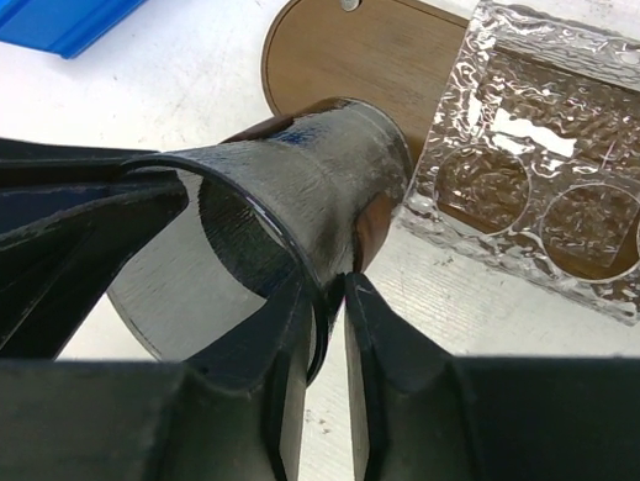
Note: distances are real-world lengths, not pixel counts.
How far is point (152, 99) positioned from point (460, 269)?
0.851 ft

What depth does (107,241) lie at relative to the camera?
5.52 inches

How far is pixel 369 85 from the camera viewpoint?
0.924 ft

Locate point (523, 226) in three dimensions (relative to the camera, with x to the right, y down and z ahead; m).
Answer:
(0.080, -0.006, 0.188)

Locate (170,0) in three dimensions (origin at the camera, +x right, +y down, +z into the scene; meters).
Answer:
(-0.110, -0.177, 0.352)

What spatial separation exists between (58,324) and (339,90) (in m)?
0.21

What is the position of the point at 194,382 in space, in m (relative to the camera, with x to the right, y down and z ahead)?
(-0.010, 0.011, 0.040)

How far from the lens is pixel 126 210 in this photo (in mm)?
138

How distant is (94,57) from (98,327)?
224 mm

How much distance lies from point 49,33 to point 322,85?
0.715ft

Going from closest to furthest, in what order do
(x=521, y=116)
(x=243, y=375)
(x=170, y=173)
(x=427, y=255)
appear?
1. (x=243, y=375)
2. (x=170, y=173)
3. (x=521, y=116)
4. (x=427, y=255)

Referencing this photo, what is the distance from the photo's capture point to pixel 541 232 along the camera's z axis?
18.6cm

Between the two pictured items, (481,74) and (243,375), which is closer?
(243,375)

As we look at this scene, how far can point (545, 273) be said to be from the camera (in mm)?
188

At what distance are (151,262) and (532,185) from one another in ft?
0.47

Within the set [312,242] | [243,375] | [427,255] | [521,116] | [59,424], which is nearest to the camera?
[59,424]

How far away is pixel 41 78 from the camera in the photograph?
0.41m

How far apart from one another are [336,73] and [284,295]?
204mm

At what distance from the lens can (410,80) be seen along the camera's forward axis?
272mm

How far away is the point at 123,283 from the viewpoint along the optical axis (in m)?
0.16

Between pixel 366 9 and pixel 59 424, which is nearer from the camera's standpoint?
pixel 59 424

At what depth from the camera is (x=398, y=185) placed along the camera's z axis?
21.1 cm

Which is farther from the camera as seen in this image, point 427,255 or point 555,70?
point 427,255
